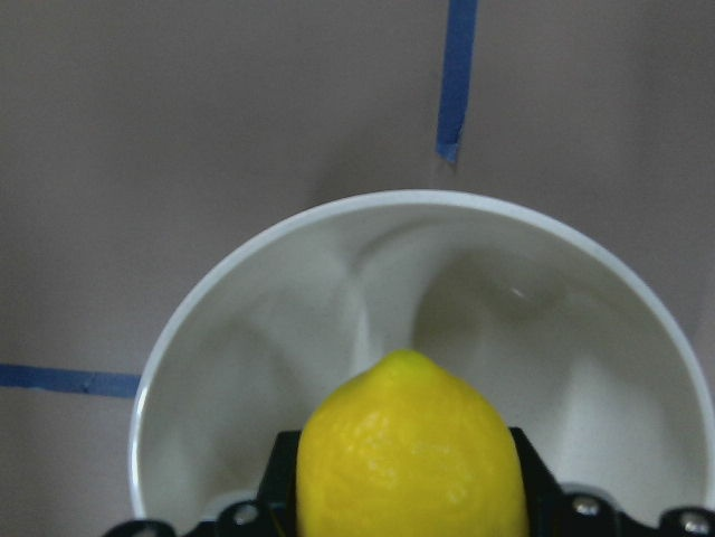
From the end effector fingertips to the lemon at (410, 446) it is 44 mm.
